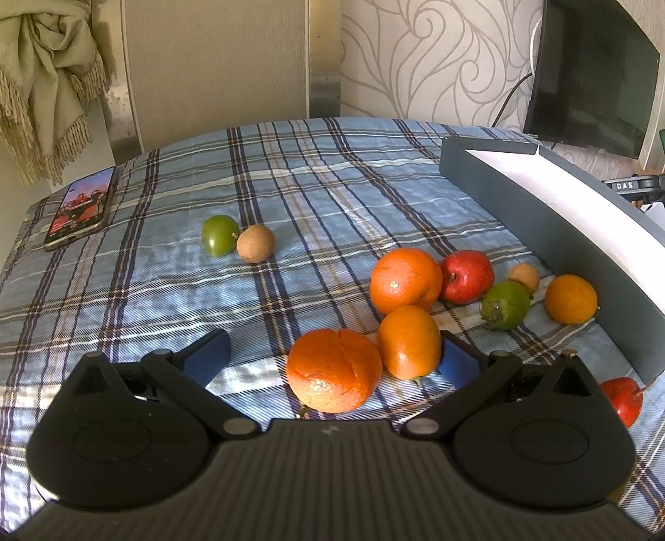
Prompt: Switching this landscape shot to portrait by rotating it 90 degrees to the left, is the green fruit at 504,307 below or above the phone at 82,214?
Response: Above.

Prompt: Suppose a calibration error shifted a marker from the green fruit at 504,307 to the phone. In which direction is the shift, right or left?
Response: Left.

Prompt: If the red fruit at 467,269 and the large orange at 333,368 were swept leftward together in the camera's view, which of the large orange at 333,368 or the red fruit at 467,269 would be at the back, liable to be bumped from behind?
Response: The red fruit.

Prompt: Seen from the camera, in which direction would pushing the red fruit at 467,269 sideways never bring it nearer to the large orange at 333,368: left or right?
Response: Right.

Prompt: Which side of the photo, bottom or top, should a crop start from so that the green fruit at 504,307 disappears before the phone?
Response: Bottom.

